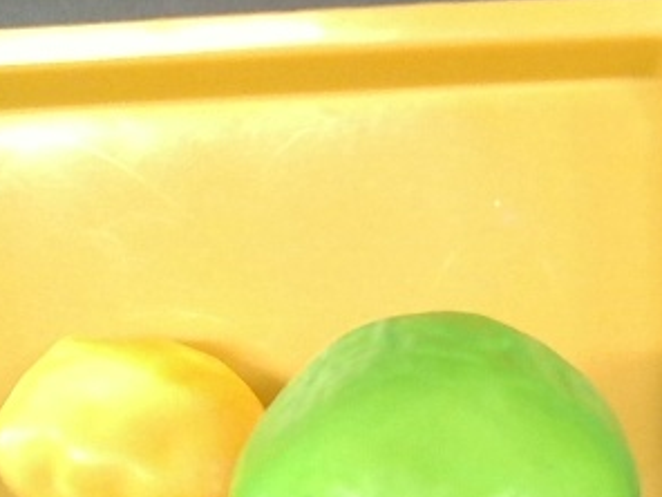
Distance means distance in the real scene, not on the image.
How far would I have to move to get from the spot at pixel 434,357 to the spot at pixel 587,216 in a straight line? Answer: It comes to 18.0cm.
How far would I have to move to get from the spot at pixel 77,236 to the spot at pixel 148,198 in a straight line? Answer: It comes to 3.1cm.
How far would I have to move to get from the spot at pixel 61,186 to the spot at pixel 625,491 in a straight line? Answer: It comes to 25.8cm.
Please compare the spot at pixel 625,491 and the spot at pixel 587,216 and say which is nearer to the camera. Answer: I'd say the spot at pixel 625,491.
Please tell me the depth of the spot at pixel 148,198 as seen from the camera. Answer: 33.2cm or so.
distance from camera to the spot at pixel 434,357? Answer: Maybe 14.3cm.
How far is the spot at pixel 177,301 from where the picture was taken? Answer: Maybe 33.2cm.
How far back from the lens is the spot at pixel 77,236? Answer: 33.8cm, roughly.
